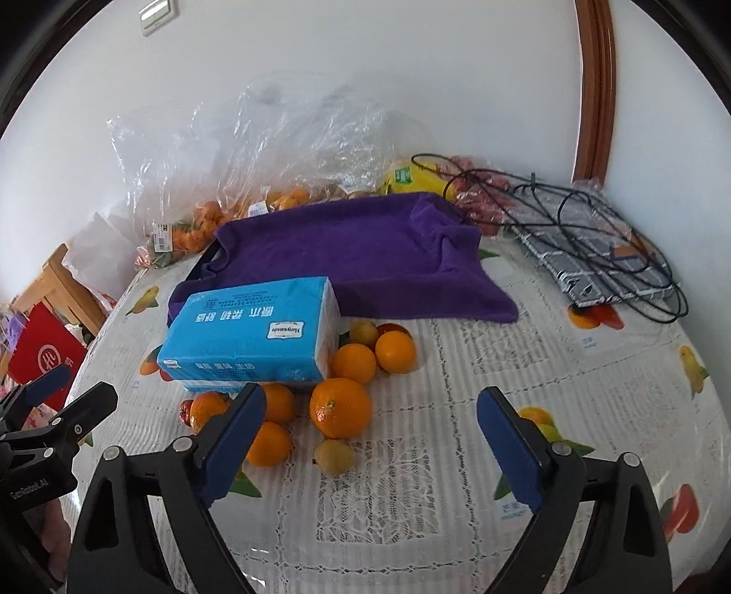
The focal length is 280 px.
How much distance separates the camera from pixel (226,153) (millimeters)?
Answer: Estimated at 421 mm.
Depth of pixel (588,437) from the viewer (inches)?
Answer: Roughly 6.0 in.
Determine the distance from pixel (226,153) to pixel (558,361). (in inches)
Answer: I get 23.2 in.
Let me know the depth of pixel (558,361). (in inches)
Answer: I'd say 8.1 in.
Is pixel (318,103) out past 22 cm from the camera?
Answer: Yes.
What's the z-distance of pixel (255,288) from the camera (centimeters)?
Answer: Close to 23.3 cm.
